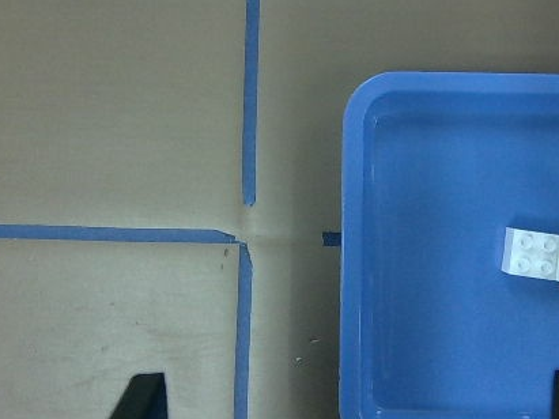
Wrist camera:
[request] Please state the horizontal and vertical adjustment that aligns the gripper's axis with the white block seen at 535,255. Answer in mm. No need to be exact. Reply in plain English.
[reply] You'd move 141 mm right and 47 mm down.
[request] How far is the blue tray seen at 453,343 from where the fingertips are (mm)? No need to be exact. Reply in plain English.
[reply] About 322 mm straight-line.
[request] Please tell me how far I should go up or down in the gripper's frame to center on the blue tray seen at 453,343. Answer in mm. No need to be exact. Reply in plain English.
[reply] Move the gripper 115 mm down.
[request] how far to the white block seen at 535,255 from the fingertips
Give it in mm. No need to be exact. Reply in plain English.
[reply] Around 318 mm, I'd say.
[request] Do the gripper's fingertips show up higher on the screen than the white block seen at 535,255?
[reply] No.
